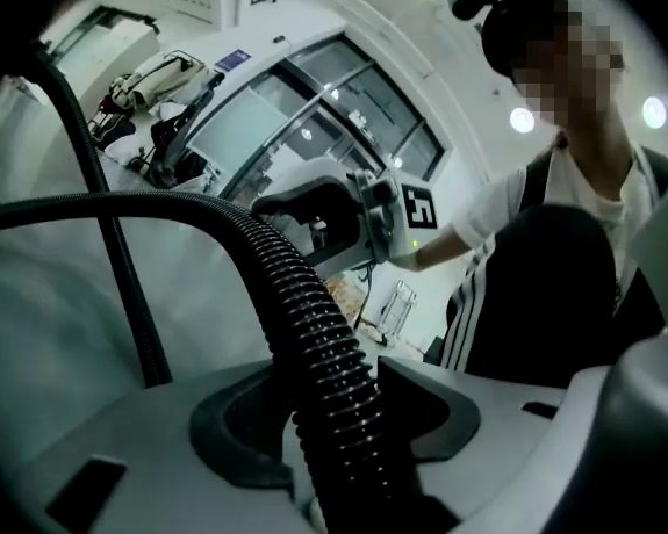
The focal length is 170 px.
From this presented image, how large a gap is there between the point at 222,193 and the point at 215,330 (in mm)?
2356

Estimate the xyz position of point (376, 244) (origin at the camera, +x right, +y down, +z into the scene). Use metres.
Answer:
(0.047, -0.025, 0.188)

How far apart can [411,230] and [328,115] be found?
10.776 feet

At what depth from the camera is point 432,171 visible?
348.8 cm

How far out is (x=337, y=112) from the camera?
2356 mm

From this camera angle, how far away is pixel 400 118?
302.4cm

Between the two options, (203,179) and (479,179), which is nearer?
(203,179)

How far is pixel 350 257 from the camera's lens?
6.91 inches

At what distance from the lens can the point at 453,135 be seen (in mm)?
3189

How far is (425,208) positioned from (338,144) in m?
3.062

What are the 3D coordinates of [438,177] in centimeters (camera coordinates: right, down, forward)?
(222.6, -194.3, 322.0)

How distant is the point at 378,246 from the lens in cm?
18.8

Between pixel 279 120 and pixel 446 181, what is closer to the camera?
pixel 279 120

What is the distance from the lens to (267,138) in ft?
6.837

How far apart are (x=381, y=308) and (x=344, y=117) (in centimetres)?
336.5

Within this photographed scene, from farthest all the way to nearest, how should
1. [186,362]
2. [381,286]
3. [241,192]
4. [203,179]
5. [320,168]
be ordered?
[381,286]
[241,192]
[203,179]
[186,362]
[320,168]

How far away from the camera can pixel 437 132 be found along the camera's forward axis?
3.278 meters
